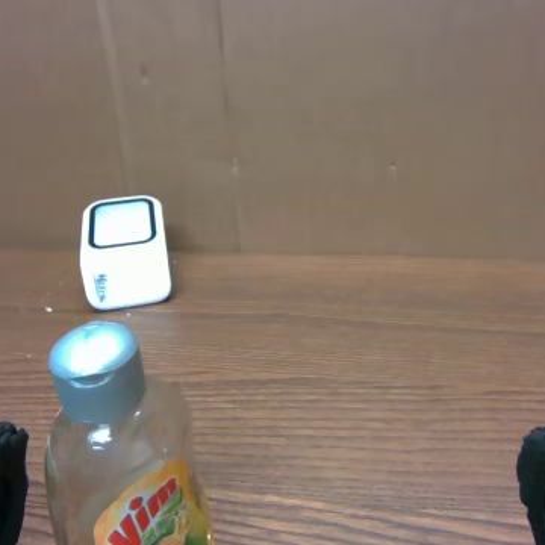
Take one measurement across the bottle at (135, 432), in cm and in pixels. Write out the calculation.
True size ≈ 5.3 cm
Edge pixels: (50, 432), (189, 432)
Size in the image = 189 - 50 = 139 px
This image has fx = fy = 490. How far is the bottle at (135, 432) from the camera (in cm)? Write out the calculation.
Distance from the camera = focal length · true size / size in the image = 490 · 5.3 / 139 = 18.7 cm
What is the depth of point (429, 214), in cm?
59.0
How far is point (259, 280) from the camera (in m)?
0.581
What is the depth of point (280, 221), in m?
0.630
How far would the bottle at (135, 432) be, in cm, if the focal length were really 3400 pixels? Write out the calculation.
Distance from the camera = focal length · true size / size in the image = 3400 · 5.3 / 139 = 129.6 cm
